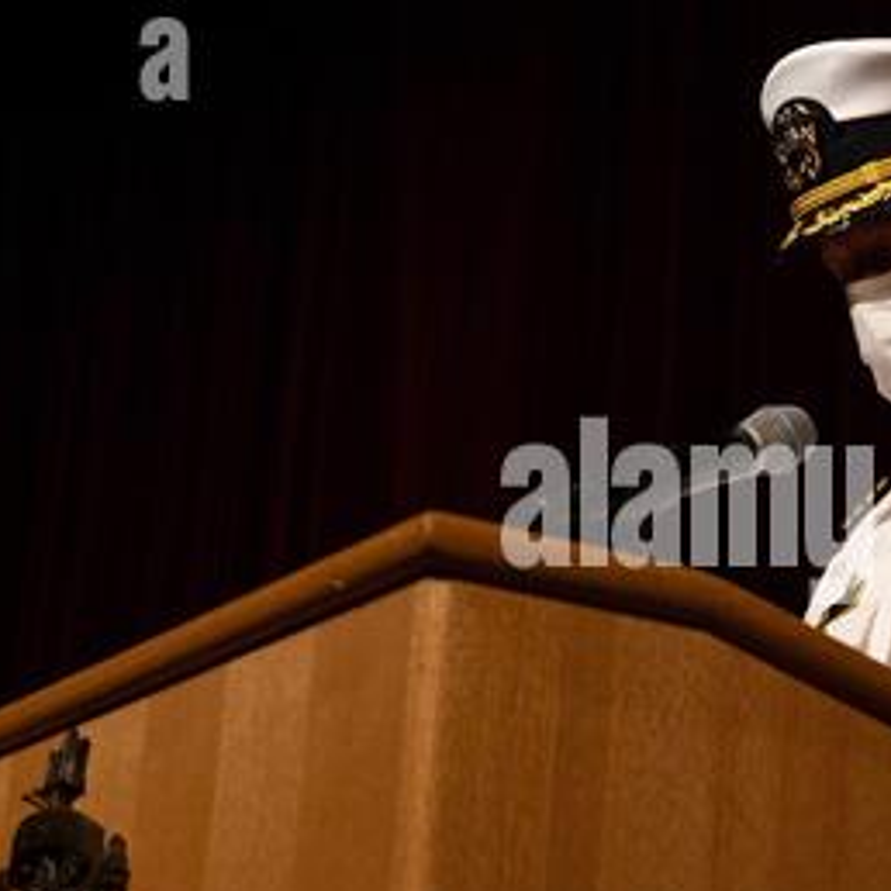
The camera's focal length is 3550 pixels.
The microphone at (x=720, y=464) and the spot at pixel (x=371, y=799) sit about 2.1 ft from each other.
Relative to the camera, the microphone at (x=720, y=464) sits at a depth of 8.0 ft.
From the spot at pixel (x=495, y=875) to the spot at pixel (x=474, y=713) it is 0.3 ft.
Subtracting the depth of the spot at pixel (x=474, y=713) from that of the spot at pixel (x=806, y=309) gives 6.7 ft.
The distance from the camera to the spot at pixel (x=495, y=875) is 6.1 ft.
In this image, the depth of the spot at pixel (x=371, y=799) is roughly 6.1 ft.
